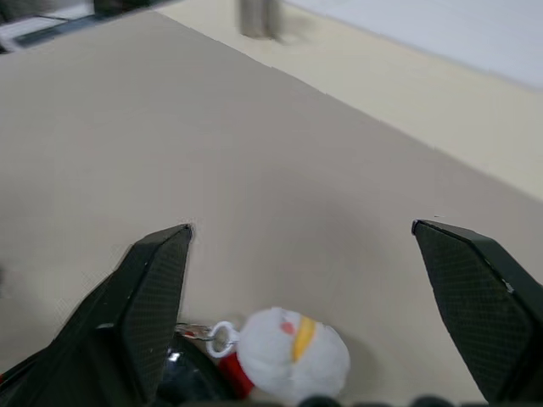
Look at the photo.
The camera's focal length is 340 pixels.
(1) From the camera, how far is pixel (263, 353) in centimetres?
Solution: About 18.1 cm
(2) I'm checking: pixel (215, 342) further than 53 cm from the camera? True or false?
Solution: False
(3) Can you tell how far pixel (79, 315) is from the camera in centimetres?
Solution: About 6.1 cm
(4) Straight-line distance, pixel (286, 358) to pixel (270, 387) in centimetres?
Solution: About 1.8 cm
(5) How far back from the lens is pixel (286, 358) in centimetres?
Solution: About 17.9 cm
